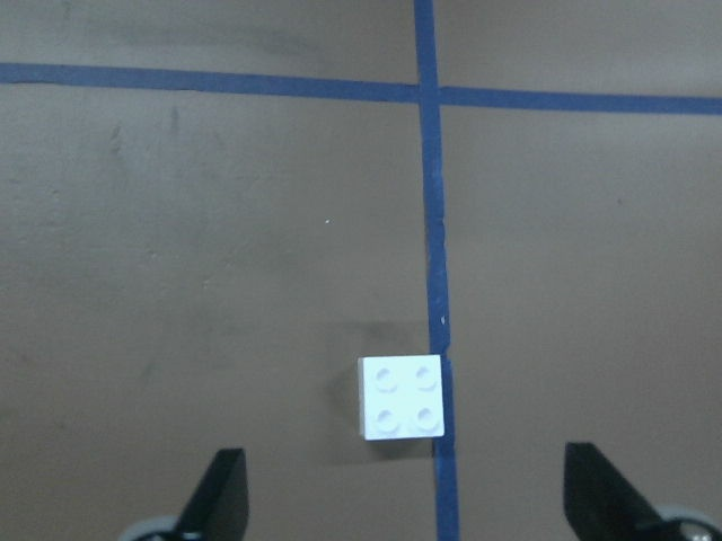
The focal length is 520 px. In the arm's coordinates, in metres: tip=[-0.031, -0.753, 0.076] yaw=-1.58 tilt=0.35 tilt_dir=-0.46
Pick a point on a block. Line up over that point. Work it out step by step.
Block: at (399, 388)
Where the gripper would land: (375, 441)
Error right in the picture ≈ 0.011 m
Error up in the picture ≈ 0.020 m
Picture right, in the arm's axes = (cos(yaw), sin(yaw)) = (cos(-1.58), sin(-1.58)) = (-0.009, -1.000)
Picture up, in the arm's axes = (-sin(yaw), cos(yaw)) = (1.000, -0.009)
Move = error right × picture right + error up × picture up = 0.011 × (-0.009, -1.000) + 0.020 × (1.000, -0.009) = (0.020, -0.011) m
Goal = tip + move = (-0.031, -0.753) + (0.020, -0.011) = (-0.011, -0.764) m
Distance to move = √(0.020² + (-0.011)²) = 0.023 m
Lined up to begin with (within 0.02 m)? 0.023 ≥ 0.02, so no
